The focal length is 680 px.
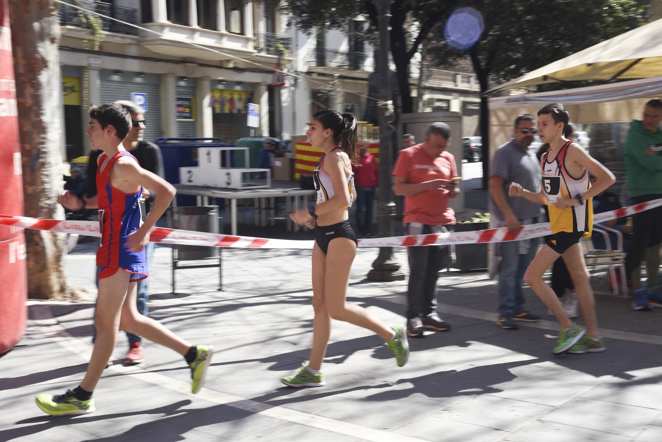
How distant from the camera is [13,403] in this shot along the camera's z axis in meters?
4.30

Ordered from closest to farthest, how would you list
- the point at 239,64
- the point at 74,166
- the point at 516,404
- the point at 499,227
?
the point at 516,404 → the point at 499,227 → the point at 74,166 → the point at 239,64

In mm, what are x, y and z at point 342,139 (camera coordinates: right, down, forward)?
(77, -529, 4457)

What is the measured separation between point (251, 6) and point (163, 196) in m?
30.1

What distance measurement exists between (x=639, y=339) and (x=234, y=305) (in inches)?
154

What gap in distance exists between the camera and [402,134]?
1547 cm

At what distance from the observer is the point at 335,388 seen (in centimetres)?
455

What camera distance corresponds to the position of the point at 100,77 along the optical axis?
26578 mm

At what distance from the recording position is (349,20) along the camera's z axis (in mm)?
22547

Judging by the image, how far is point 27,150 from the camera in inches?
273

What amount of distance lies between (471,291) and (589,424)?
13.2 ft

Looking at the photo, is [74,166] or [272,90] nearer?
[74,166]

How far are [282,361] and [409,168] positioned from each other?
1.93 metres

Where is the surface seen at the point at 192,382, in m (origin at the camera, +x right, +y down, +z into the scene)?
(-0.87, 1.01, 4.28)

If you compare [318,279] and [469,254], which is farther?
[469,254]

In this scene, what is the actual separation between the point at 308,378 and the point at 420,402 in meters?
0.76

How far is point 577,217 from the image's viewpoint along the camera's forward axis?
16.6 feet

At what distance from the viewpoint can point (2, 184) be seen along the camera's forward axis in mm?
5262

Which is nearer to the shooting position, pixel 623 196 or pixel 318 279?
pixel 318 279

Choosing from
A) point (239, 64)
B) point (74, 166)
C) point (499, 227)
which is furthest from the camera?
point (239, 64)

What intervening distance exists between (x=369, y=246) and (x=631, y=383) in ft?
8.75

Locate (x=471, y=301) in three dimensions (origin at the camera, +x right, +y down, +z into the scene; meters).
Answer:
(1.50, 0.86, 7.29)

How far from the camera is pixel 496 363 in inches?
200
